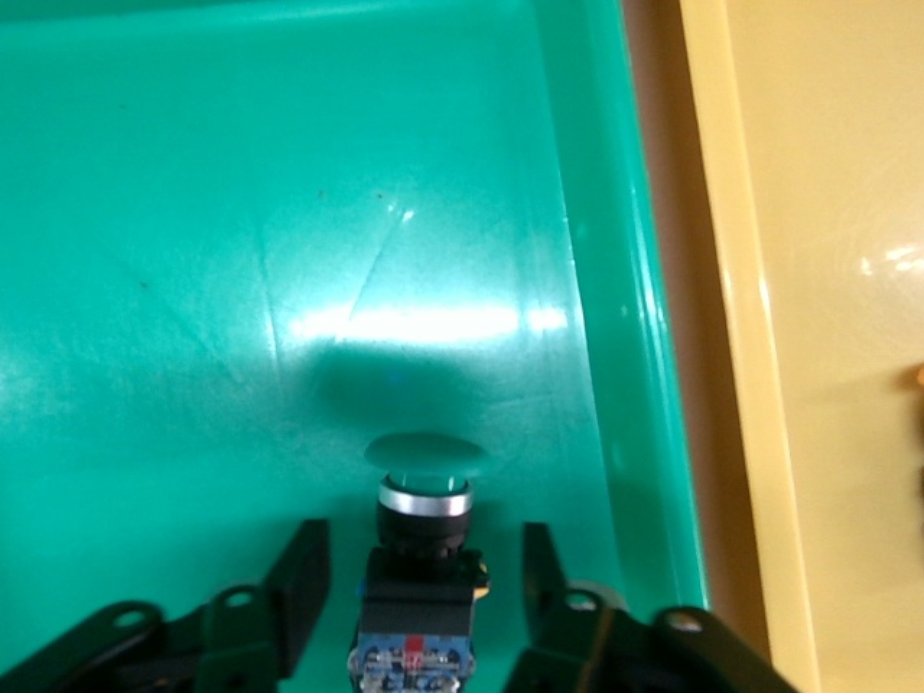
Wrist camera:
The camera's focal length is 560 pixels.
Moving straight along its axis, the tool tip reaches the level of the green tray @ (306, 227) after 1.6in.
The left/right displacement of the green tray relative to the tool tip is 1.7in left.
To aim directly at the green tray, the end effector must shift, in its own camera frame, up.
